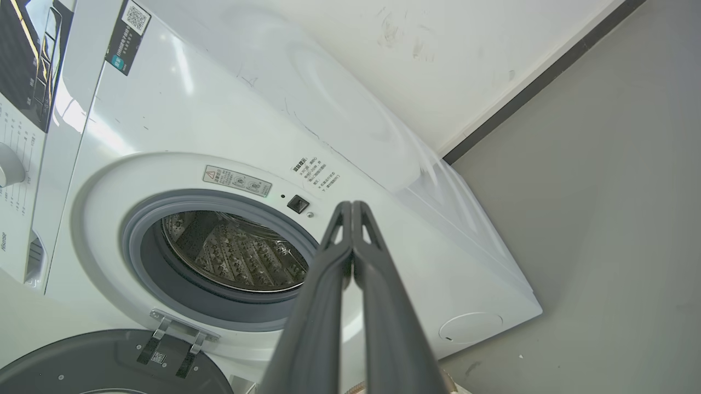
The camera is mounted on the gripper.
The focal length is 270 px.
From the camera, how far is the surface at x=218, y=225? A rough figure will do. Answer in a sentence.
The camera is 82 centimetres from the surface at x=218, y=225.

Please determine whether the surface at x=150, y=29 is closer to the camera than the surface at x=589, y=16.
yes

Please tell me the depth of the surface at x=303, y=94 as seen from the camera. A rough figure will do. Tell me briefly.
Roughly 35 centimetres.

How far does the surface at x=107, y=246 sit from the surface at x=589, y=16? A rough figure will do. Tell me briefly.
Approximately 123 centimetres.

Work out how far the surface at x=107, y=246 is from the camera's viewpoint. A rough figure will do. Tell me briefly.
Somewhere near 42 centimetres.

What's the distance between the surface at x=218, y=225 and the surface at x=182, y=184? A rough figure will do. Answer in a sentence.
That's roughly 52 centimetres.

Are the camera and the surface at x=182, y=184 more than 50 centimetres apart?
no

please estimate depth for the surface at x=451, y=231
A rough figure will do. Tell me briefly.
Depth: 40 centimetres.

